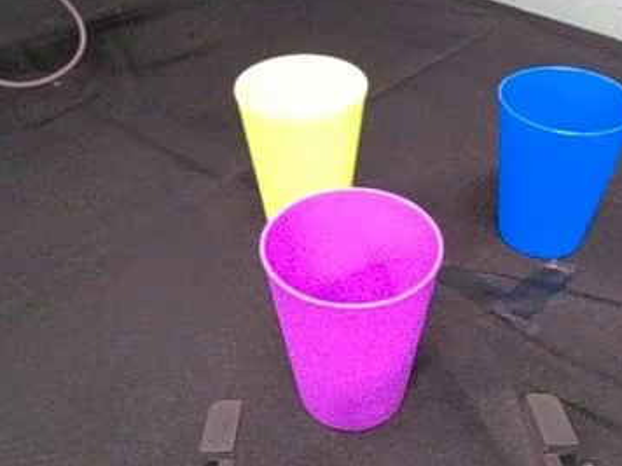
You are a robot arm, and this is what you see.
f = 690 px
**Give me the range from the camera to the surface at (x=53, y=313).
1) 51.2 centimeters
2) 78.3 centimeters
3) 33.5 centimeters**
3) 33.5 centimeters

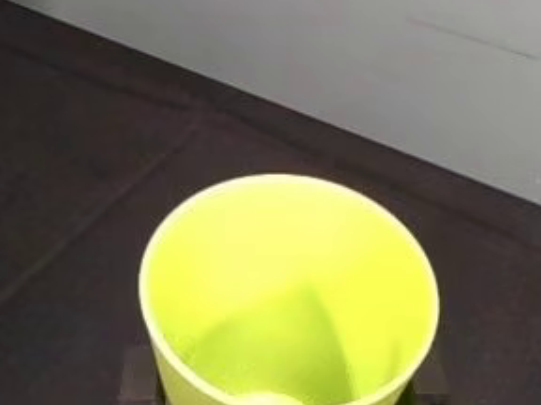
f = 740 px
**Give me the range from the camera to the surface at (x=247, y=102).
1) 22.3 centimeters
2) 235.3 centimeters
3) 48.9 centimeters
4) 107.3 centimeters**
3) 48.9 centimeters

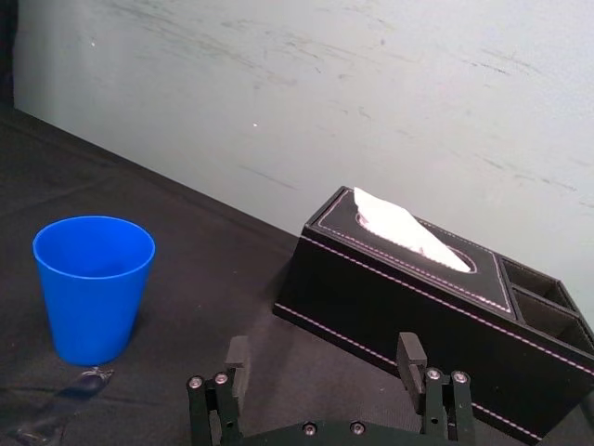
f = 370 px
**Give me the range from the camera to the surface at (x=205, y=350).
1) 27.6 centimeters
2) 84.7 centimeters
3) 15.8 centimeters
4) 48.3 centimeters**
1) 27.6 centimeters

